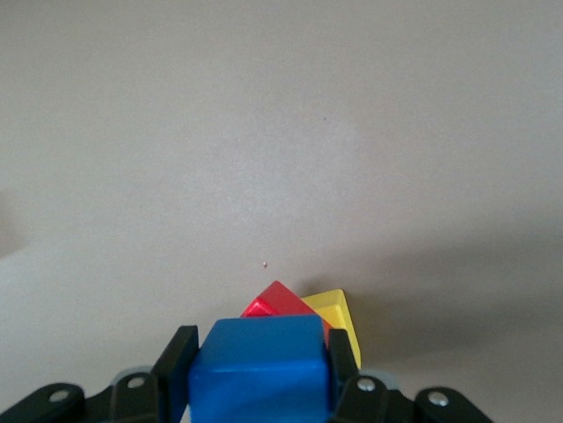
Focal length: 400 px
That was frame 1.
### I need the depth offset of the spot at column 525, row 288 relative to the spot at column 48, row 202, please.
-2.6 in.

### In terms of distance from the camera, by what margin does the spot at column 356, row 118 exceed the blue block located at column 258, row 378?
5.9 in.

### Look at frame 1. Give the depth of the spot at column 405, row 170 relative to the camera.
10.8 in.

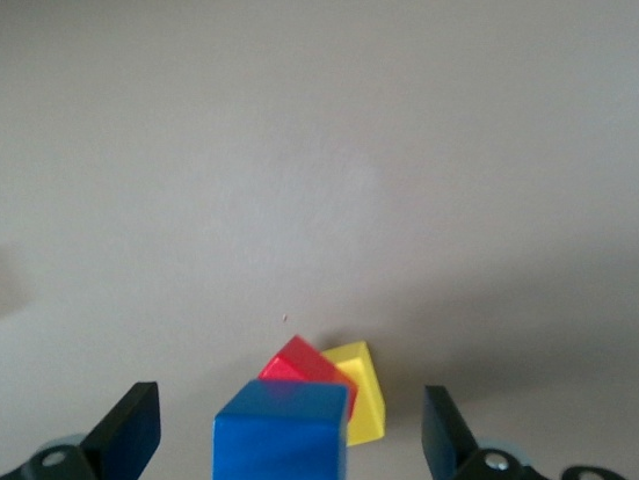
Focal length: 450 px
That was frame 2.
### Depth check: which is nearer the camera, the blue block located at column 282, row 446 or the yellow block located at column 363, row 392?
The blue block.

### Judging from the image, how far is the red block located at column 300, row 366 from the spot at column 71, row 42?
12.2 in.

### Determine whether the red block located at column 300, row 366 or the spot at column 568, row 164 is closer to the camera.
The red block located at column 300, row 366.

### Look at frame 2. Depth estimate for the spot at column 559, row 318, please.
11.6 in.

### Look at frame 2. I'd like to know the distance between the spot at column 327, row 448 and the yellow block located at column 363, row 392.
4.7 in.

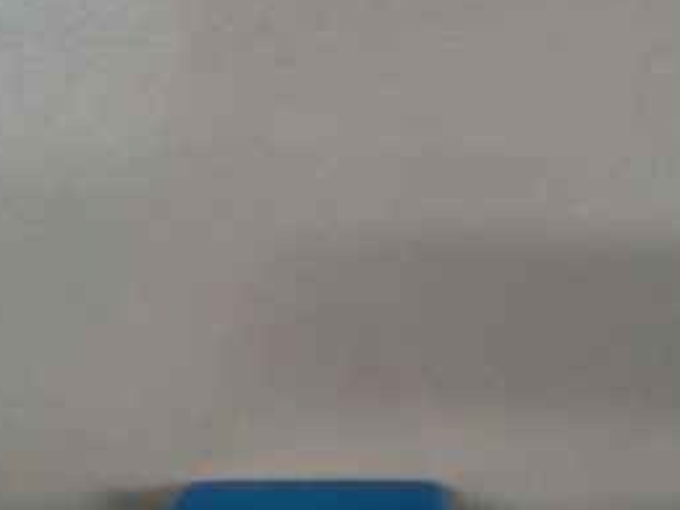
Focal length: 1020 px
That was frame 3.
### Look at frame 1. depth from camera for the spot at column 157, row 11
12.1 in.

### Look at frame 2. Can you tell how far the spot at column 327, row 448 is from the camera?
5.9 in.

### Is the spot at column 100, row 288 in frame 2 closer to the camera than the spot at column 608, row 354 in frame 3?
No.

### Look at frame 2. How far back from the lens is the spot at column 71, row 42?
13.7 in.

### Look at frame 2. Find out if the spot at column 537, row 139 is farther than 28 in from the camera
No.

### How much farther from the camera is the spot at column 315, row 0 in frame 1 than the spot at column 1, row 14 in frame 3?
4.1 in.

